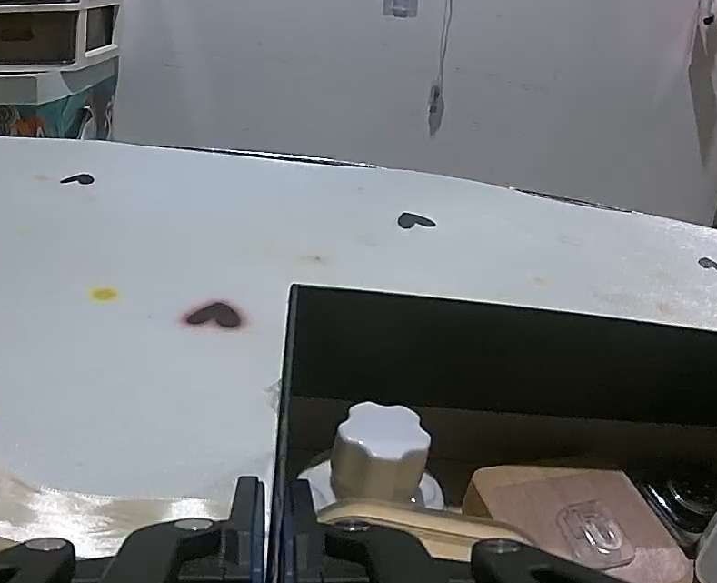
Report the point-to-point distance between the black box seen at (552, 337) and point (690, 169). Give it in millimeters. 1096
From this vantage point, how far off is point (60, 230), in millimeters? 397
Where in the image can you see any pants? not found
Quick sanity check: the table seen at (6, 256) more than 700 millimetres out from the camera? no
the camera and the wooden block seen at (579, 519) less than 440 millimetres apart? yes
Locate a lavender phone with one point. not visible
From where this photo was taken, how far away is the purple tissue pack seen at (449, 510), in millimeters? purple tissue pack not found
